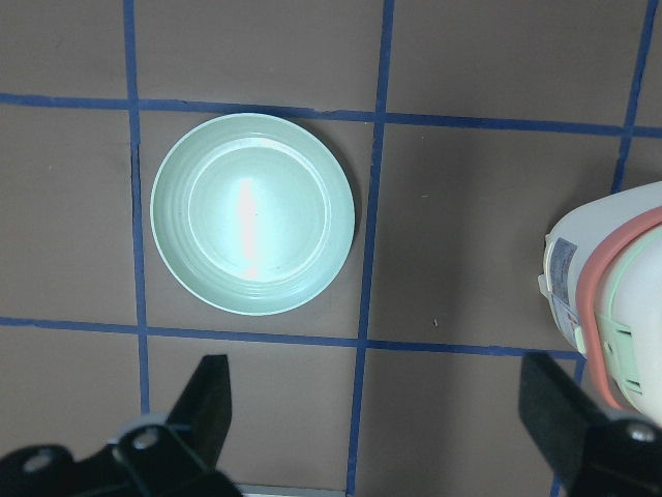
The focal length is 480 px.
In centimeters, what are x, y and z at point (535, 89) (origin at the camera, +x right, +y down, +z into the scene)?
(19.3, -15.3, 46.3)

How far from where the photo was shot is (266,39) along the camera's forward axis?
1.509 ft

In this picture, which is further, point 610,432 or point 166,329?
point 166,329

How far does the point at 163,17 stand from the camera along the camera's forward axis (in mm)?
458

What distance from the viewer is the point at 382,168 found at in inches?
18.86

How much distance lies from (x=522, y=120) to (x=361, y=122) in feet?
0.518

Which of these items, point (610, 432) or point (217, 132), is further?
point (217, 132)

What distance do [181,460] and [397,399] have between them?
0.455 m

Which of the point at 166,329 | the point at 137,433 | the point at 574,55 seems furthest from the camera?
the point at 166,329

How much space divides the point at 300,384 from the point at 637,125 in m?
0.432

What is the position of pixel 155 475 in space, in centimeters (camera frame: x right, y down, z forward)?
(-3.4, 4.3, 9.1)

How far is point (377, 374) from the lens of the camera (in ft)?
1.695

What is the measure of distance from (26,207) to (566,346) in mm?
582

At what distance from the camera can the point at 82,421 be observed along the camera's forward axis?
0.533 metres

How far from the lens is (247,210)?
0.486m

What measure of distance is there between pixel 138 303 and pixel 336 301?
21.1cm

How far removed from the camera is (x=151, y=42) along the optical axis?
46.2cm

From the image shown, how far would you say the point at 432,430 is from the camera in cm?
52.6

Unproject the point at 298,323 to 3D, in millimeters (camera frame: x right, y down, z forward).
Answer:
(-39, 81, 509)

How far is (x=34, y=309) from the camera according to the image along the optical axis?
1.680ft

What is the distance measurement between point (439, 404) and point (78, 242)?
0.420 m

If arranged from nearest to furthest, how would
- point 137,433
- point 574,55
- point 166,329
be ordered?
point 137,433 < point 574,55 < point 166,329

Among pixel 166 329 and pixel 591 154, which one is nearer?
pixel 591 154
